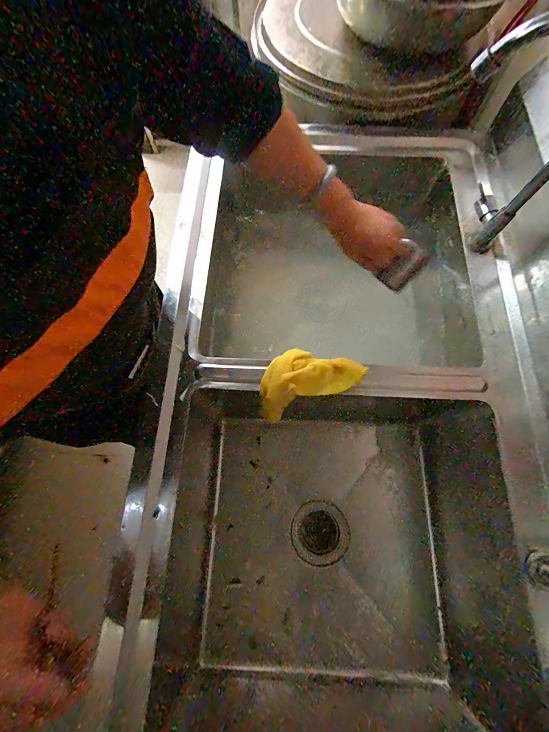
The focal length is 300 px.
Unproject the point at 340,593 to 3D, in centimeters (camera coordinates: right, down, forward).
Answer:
(12.5, 43.1, 57.2)

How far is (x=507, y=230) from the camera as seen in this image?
528 millimetres

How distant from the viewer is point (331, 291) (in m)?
0.699

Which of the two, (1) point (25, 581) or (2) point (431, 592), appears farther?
(2) point (431, 592)

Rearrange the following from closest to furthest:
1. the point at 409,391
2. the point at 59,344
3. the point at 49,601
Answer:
the point at 59,344 → the point at 49,601 → the point at 409,391

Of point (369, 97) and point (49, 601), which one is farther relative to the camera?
point (369, 97)

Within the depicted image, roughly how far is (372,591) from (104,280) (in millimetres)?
674

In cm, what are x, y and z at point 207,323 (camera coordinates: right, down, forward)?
(-13.0, -8.2, 58.4)

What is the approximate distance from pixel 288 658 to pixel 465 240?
80.0 centimetres

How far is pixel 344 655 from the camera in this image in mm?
530

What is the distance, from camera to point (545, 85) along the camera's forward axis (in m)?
0.471

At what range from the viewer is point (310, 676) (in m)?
0.512

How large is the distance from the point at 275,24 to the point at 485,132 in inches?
22.96

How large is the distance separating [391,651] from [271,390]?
511mm

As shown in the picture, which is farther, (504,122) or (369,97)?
(369,97)

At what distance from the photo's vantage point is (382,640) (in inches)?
21.10

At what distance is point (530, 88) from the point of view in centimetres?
49.0

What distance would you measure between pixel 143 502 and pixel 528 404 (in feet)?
1.867

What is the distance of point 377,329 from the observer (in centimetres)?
67.9

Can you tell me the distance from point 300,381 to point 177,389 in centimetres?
18.9

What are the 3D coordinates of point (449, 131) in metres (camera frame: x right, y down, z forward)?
(0.363, -0.485, 0.626)

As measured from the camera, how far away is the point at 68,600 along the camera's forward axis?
30.0 centimetres

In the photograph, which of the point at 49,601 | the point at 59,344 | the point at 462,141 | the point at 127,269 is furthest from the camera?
the point at 462,141
